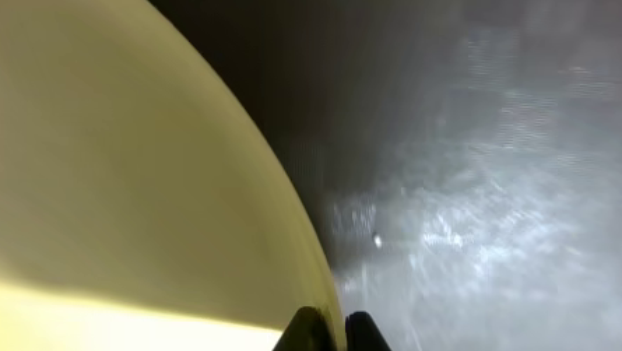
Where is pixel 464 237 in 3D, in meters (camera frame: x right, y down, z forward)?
(0.036, 0.014, 0.104)

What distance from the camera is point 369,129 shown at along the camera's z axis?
95mm

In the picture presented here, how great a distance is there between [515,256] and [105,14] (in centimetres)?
10.0

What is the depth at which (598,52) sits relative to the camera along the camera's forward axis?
0.087 m

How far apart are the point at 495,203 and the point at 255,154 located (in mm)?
54

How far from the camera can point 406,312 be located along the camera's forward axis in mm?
112

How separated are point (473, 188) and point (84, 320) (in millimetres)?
92

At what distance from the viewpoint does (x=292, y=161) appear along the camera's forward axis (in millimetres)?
99

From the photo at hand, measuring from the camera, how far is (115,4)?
0.082 meters

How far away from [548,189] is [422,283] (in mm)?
36

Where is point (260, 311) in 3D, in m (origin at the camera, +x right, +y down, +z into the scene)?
(-0.011, 0.030, 0.100)

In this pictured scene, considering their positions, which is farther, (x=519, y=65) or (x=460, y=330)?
(x=460, y=330)

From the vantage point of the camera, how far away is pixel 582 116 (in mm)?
92

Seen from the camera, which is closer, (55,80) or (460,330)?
(55,80)

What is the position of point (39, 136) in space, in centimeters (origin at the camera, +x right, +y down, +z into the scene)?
(-5.3, -0.8, 9.2)

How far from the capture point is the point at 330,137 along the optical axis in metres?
0.096

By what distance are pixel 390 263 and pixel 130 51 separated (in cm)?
7.1

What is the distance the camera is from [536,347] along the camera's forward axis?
11.5cm

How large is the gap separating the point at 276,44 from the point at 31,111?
0.161 feet

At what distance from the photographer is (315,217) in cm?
10.3
